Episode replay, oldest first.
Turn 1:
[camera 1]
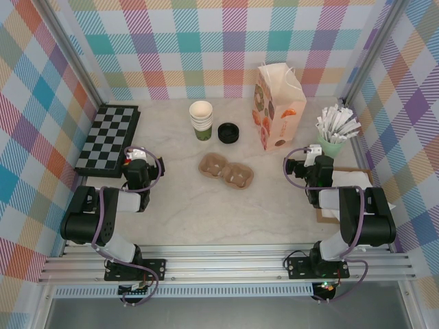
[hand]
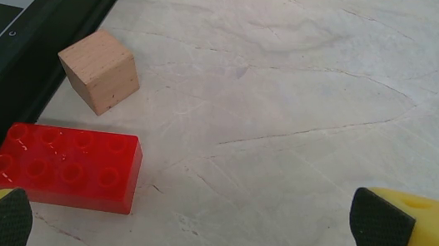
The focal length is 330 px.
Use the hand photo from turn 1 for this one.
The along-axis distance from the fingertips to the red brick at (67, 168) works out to 5 cm.
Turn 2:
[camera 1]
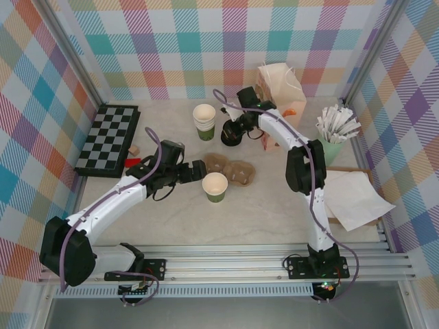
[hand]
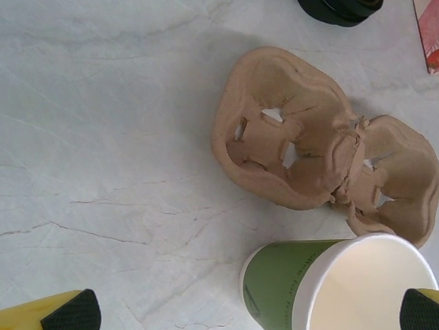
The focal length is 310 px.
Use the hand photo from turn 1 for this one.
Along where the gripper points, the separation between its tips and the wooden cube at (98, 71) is 8 cm.
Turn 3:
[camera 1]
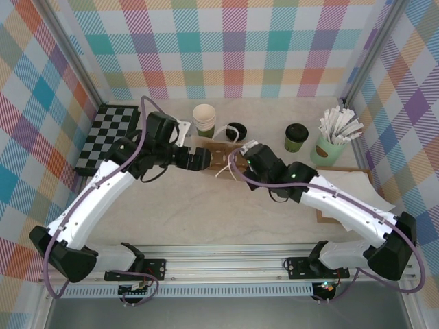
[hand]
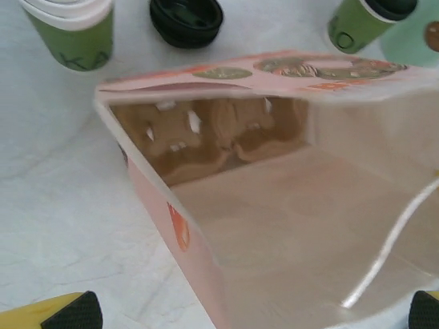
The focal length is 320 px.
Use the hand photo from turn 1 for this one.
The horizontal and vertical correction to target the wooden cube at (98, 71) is 5 cm to the left and 1 cm up.
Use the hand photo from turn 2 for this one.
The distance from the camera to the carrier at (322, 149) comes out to 24 cm.
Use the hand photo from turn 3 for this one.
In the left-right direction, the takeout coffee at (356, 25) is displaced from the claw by 14 cm to the right.
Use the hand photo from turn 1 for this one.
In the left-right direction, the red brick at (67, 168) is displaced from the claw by 5 cm to the left.
